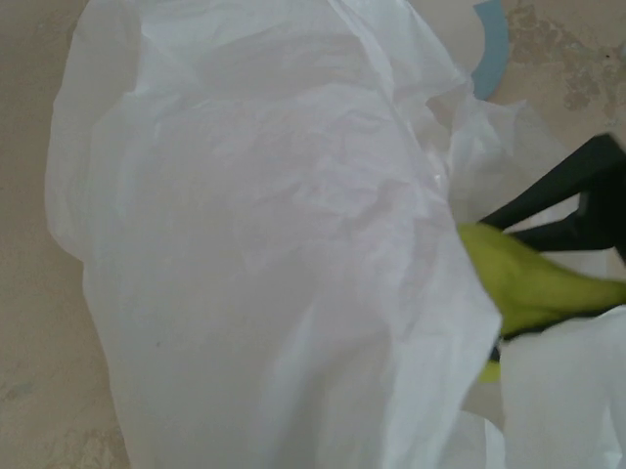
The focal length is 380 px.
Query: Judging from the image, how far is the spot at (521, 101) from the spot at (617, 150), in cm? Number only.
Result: 31.2
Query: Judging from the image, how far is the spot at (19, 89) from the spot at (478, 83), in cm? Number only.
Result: 46.1
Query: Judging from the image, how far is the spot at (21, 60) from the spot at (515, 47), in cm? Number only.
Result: 52.6
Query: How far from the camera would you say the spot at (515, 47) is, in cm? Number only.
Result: 44.9
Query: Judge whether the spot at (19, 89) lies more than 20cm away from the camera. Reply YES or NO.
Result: YES
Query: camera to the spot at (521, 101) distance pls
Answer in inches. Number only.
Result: 17.0
